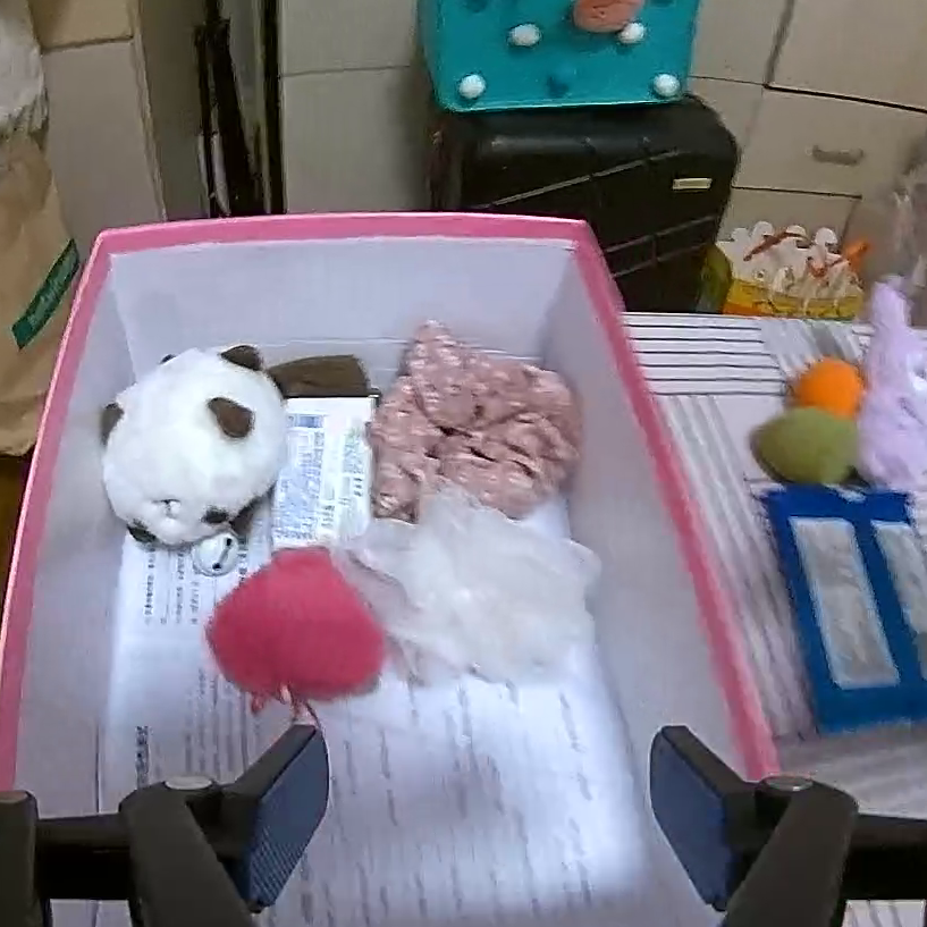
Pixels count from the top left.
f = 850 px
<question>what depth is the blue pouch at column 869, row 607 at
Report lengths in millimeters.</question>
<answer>346 mm.</answer>
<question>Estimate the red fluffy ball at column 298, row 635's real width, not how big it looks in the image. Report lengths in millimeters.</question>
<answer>56 mm.</answer>
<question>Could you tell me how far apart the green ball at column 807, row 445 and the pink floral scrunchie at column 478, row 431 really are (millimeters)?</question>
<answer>159 mm.</answer>
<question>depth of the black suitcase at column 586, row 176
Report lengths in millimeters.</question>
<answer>852 mm.</answer>
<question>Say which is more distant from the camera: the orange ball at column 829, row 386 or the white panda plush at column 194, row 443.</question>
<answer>The orange ball.</answer>
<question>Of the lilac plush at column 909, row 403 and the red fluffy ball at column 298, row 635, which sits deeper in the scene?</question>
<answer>The lilac plush.</answer>
